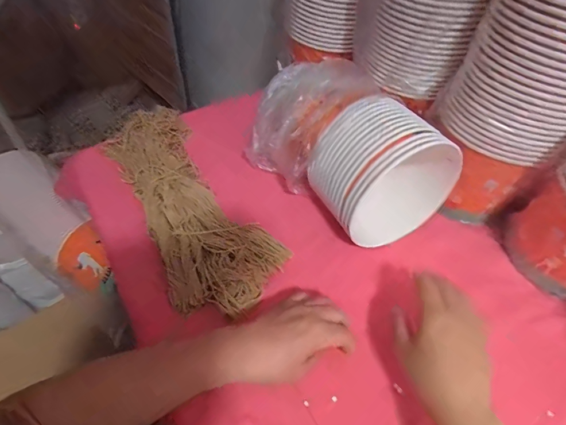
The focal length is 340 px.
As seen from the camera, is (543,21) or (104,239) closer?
(543,21)

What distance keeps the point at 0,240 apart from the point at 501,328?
102.5 cm

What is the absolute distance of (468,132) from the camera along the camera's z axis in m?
0.441

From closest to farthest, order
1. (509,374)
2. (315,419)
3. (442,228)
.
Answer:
(315,419)
(509,374)
(442,228)

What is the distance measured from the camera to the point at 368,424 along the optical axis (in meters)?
0.342

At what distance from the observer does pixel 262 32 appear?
965mm

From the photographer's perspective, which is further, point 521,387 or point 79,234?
point 79,234

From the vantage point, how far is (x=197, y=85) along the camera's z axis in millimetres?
947

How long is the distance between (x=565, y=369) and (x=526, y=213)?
18.4cm

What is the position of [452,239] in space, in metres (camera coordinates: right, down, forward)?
(0.250, 0.039, 0.499)

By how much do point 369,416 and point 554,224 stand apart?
0.307m

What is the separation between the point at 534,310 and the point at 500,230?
121 millimetres

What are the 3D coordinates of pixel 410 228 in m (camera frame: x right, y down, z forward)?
(0.183, 0.023, 0.485)

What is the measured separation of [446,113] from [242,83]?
0.740 metres

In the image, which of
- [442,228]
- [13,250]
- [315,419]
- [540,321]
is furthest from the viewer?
[13,250]

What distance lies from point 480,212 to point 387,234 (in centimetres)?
14.7

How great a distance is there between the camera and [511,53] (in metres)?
0.377

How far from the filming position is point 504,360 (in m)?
0.388

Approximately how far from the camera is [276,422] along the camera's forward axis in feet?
1.113

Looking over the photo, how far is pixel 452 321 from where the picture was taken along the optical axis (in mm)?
303

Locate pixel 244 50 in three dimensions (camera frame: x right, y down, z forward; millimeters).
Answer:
(-109, -463, 970)

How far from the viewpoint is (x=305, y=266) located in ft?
1.461
